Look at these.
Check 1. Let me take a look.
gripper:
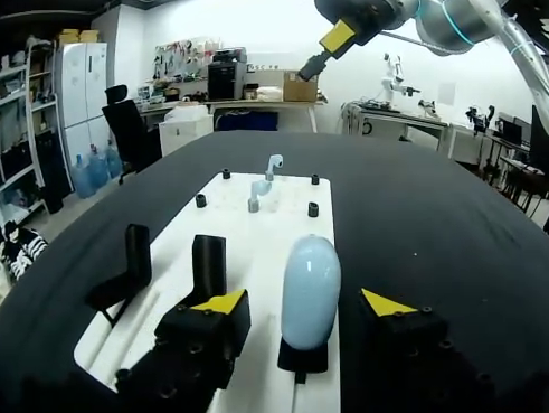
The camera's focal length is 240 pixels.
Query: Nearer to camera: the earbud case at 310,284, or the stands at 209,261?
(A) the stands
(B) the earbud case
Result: (B)
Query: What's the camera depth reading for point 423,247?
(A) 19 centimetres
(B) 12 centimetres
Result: (A)
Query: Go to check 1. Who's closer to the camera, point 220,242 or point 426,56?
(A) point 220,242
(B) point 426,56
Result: (A)
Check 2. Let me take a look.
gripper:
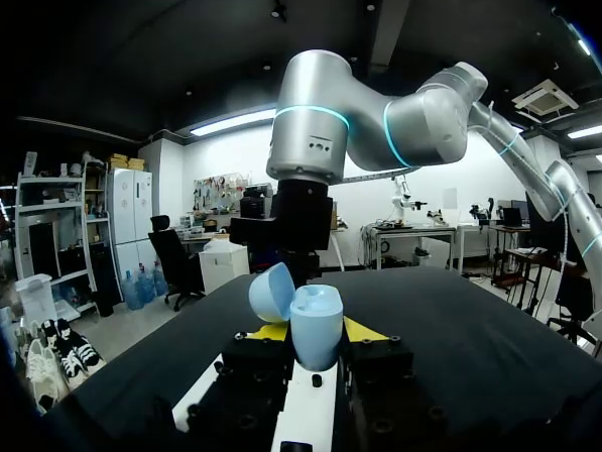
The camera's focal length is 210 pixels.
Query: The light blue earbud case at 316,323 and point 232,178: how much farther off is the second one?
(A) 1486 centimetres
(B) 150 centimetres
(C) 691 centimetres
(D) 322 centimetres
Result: (D)
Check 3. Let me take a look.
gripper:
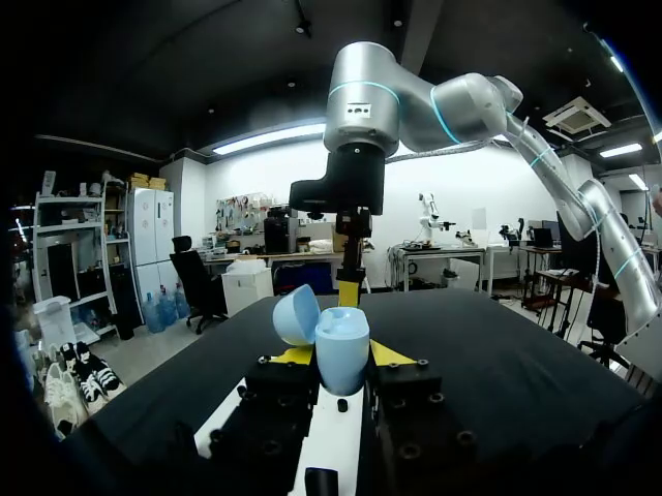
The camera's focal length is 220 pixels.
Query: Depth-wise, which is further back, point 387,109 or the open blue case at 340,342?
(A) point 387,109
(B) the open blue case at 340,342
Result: (A)
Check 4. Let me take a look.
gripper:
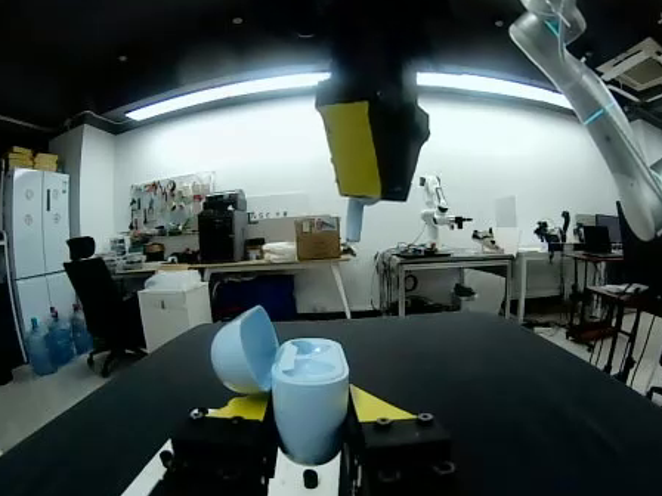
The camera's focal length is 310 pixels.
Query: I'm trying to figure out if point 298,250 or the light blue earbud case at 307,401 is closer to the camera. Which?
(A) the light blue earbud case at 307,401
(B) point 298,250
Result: (A)
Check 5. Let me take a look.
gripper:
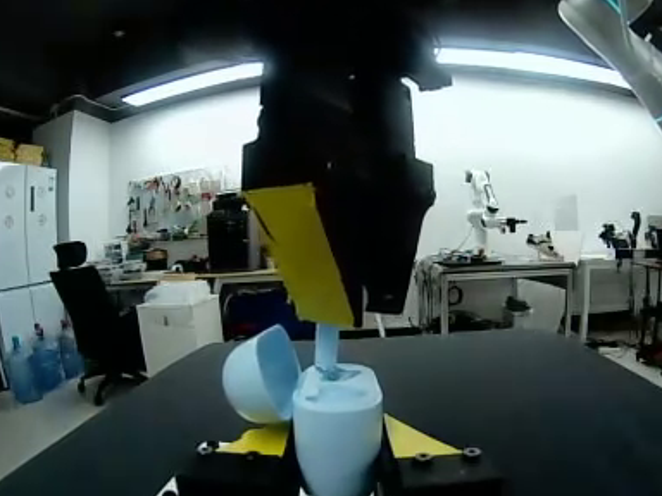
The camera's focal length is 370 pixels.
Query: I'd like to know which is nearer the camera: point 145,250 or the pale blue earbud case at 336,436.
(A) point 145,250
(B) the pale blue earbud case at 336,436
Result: (B)
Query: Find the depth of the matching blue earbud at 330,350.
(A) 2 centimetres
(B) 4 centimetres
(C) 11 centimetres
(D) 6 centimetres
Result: (C)
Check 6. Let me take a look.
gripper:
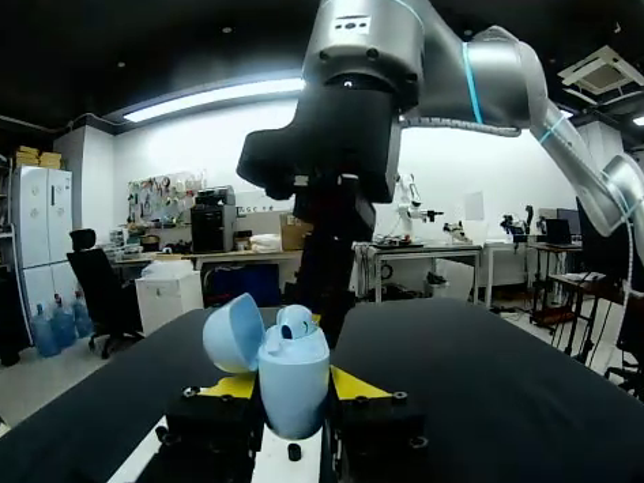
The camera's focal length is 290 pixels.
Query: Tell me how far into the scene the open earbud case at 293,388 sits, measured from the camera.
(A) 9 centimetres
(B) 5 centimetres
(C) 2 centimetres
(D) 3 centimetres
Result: (A)
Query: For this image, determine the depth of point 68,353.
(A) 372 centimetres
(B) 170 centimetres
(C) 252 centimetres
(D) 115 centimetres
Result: (B)
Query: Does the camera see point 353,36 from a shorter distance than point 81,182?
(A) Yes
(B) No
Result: (A)
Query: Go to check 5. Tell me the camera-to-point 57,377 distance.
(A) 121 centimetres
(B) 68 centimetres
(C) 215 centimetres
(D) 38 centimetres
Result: (C)
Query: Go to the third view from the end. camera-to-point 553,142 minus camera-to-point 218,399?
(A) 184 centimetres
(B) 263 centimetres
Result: (B)
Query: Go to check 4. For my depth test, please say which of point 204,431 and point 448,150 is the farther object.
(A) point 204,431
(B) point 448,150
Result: (B)
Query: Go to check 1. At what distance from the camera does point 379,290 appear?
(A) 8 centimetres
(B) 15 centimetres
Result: (B)
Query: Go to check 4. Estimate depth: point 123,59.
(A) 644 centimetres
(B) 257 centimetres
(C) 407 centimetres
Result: (B)
